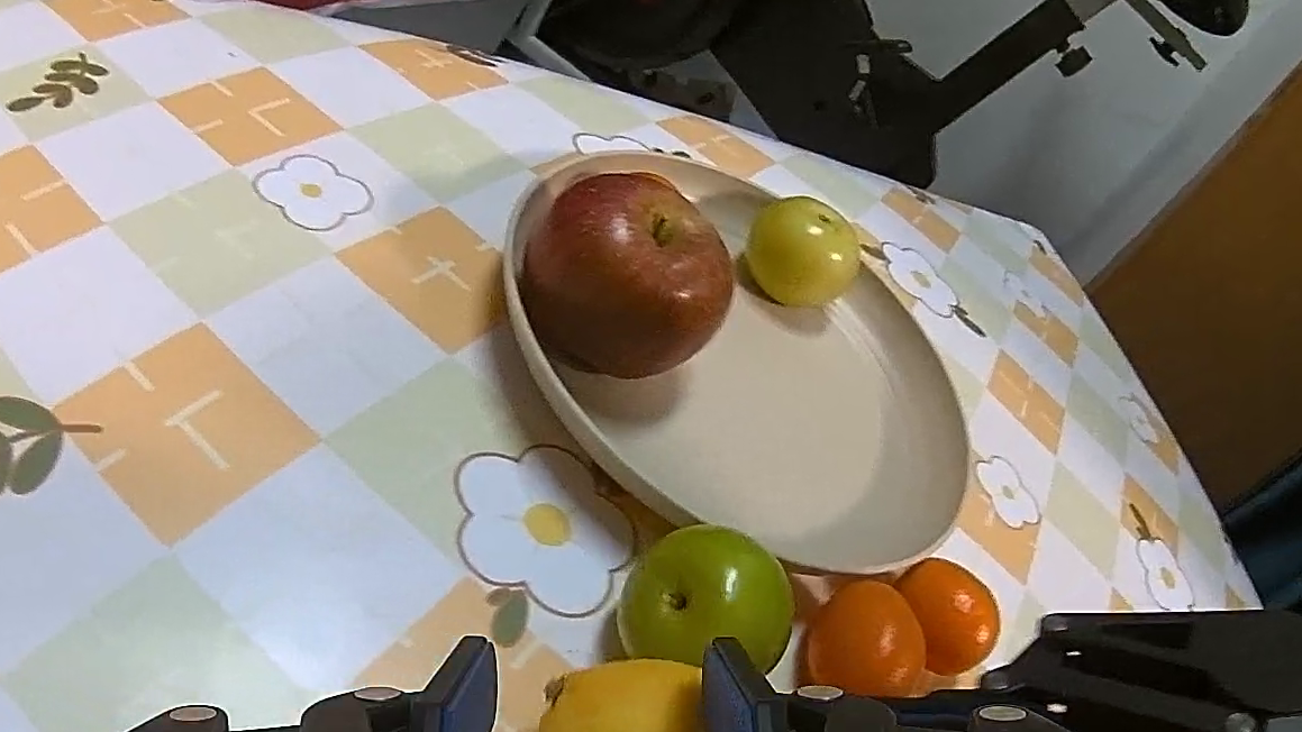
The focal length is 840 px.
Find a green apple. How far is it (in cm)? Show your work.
Location: (702, 585)
Opposite edges: (625, 584), (793, 610)
Size in the image = sqrt((793 - 625)^2 + (610 - 584)^2) = 170 px
Actual size: about 4.4 cm
Distance from the camera = focal length * actual size / size in the image = 840 * 4.4 / 170 = 21.7 cm
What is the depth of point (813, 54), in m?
1.135
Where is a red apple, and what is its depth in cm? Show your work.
Location: (627, 281)
Opposite edges: (541, 221), (712, 335)
Size in the image = sqrt((712 - 541)^2 + (335 - 221)^2) = 206 px
Actual size: about 6.3 cm
Distance from the camera = focal length * actual size / size in the image = 840 * 6.3 / 206 = 25.7 cm
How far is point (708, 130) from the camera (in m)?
0.441
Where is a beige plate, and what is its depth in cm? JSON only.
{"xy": [815, 433], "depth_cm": 31.2}
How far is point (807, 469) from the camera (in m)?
0.299
